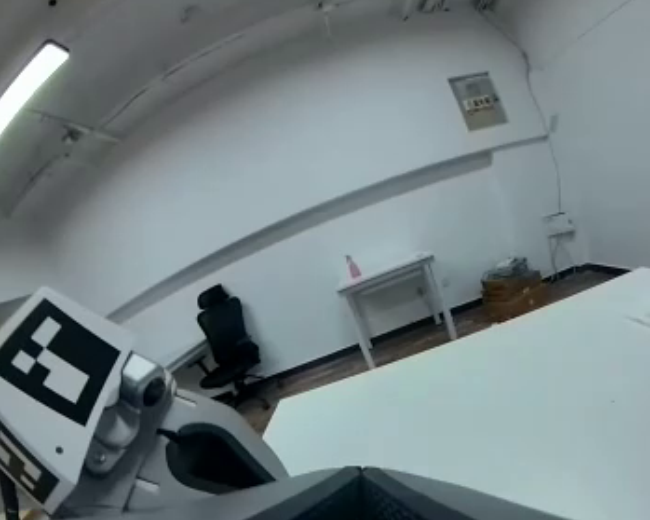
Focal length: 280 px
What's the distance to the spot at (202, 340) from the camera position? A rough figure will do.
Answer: 2.5 m
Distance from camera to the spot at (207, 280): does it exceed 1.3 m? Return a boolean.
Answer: True
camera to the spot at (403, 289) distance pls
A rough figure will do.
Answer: 2.3 m
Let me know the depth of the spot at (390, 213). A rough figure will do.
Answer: 2.3 m
